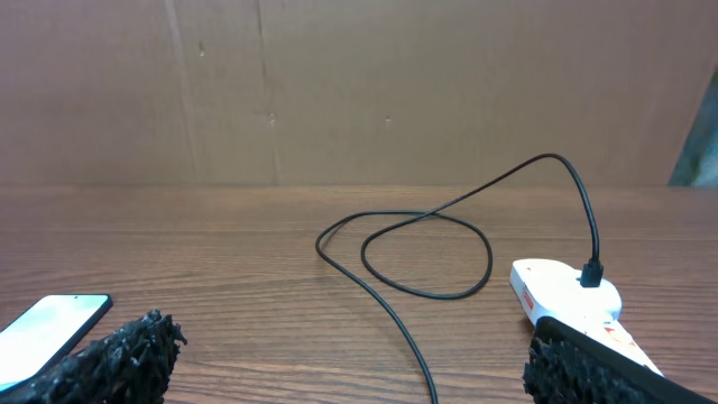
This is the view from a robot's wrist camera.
Where do I need to move, side to side and up and down, to be pointing at the phone, in cm? Answer in a sentence.
=> Shift 28.7 cm to the left and 17.8 cm down.
